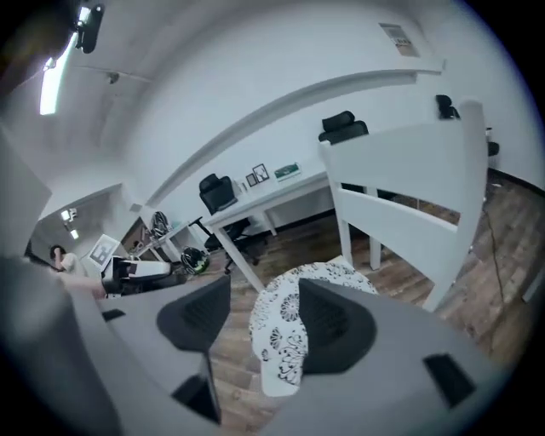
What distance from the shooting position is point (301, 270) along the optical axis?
475 millimetres

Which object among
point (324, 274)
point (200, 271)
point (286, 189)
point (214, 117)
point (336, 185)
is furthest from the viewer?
point (200, 271)

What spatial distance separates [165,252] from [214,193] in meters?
2.258

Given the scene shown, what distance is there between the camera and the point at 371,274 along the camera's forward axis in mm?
677

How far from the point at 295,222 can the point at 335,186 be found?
4.422 feet

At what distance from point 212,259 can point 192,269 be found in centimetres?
36.6

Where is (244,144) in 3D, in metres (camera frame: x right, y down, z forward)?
(-0.287, -0.842, 1.364)

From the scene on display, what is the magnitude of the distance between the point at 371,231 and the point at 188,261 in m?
2.139

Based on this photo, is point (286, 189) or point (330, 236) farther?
point (330, 236)

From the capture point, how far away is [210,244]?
131.1 cm

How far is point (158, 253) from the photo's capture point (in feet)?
7.958

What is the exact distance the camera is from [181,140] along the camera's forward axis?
1310 millimetres

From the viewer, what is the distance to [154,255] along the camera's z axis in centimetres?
228.1

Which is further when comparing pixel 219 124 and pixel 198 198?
pixel 198 198

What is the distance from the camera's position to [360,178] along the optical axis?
0.755 feet

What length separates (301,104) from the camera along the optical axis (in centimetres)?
108.8

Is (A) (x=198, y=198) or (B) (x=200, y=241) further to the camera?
(B) (x=200, y=241)

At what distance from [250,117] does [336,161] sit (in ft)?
4.375

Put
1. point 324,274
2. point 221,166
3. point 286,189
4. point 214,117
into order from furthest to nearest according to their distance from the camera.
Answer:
1. point 221,166
2. point 214,117
3. point 286,189
4. point 324,274

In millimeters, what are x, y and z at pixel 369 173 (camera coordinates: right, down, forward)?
(187, -82, 200)

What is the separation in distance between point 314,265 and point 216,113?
1.670 meters

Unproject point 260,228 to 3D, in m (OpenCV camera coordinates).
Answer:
(-0.135, 0.166, 1.818)

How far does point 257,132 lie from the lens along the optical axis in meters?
1.290
